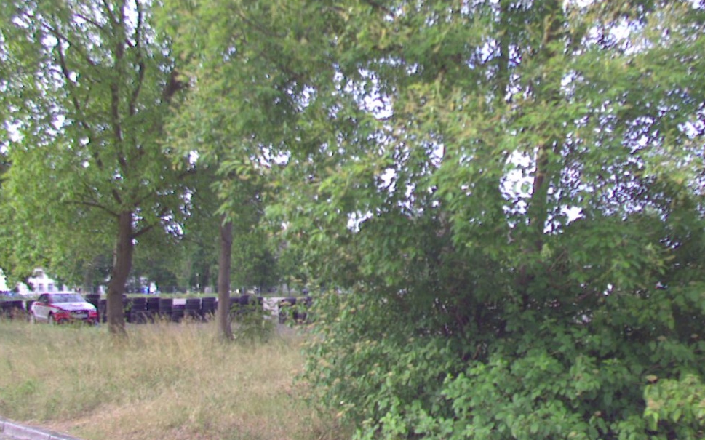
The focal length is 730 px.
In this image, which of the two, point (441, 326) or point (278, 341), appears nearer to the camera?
point (441, 326)

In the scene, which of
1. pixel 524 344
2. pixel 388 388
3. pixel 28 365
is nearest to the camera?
pixel 524 344

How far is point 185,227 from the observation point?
1791 cm

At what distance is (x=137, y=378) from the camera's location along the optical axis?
32.9 feet

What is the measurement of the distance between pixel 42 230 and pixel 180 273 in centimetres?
804

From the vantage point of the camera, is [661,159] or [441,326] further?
[441,326]

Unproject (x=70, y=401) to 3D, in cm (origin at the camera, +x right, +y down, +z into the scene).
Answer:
(-343, 216, 900)

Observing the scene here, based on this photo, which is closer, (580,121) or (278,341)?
(580,121)

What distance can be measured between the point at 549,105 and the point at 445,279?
217cm

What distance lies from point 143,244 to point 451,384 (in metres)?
13.7

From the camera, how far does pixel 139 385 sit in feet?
31.7

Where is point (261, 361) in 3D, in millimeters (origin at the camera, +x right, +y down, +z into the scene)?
(-1267, 1947, 10185)

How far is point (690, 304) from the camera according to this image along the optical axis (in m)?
4.90

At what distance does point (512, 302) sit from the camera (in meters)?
5.75

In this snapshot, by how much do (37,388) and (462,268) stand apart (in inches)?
265

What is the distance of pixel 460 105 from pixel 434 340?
8.95ft

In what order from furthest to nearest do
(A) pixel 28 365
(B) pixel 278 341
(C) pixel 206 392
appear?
(A) pixel 28 365 > (B) pixel 278 341 > (C) pixel 206 392

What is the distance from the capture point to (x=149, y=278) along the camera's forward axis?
20953 mm

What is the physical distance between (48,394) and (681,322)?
7539mm

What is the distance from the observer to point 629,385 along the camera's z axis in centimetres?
472

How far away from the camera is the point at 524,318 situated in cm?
548

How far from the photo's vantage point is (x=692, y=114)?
4.31 metres

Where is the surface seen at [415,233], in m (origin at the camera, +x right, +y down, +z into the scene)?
(0.40, 0.08, 4.57)
